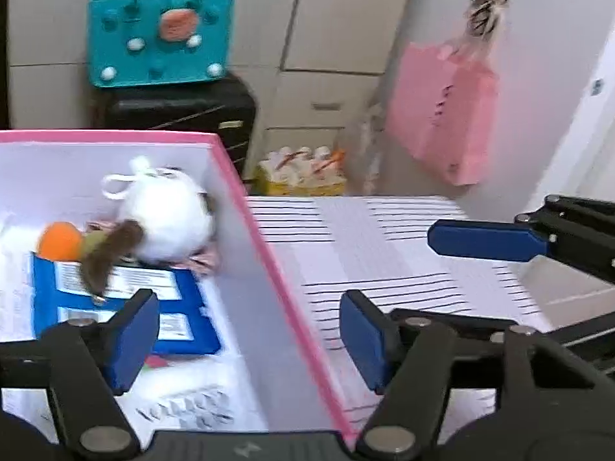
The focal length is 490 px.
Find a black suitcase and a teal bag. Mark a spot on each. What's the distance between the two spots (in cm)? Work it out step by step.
Black suitcase: at (221, 106), depth ≈ 103.4 cm
Teal bag: at (153, 30), depth ≈ 92.2 cm
Difference across the image ≈ 19.3 cm
Depth difference = 103.4 - 92.2 = 11.2 cm
Distance = √(difference across the image² + depth difference²) = √(19.3² + 11.2²) = 22.3 cm
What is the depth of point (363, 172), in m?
1.412
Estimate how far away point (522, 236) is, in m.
0.195
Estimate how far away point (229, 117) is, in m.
1.055
